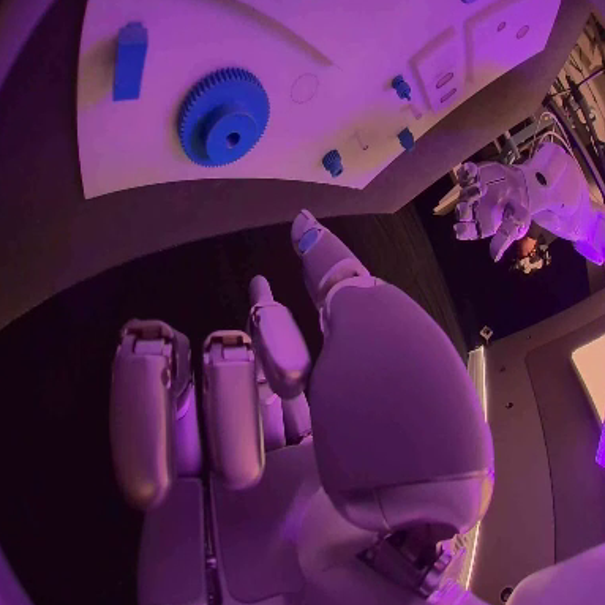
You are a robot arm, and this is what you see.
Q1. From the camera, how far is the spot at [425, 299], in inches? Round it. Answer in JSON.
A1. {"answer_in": 63}

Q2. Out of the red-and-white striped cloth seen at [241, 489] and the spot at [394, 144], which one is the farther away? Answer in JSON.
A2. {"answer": null}

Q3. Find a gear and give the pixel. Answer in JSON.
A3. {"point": [225, 116]}

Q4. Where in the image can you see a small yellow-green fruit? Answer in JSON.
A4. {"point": null}

